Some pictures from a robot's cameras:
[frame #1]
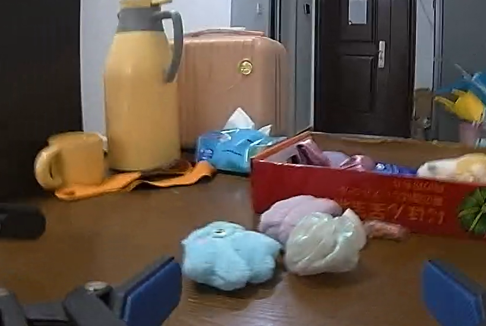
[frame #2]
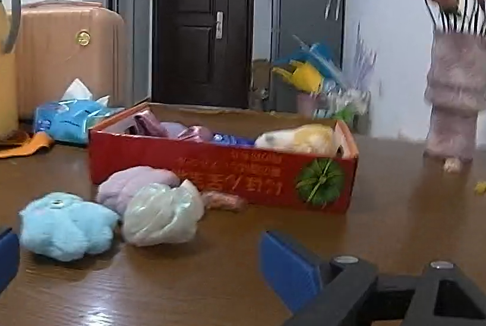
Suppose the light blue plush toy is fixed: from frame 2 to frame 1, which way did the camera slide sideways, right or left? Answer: Left.
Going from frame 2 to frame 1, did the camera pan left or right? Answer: Left.
